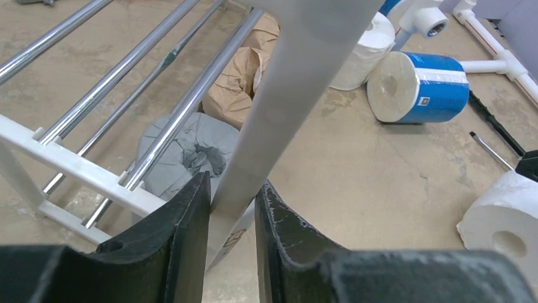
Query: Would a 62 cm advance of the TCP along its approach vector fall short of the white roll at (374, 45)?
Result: No
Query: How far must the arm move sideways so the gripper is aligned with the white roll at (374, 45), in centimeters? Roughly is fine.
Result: 19 right
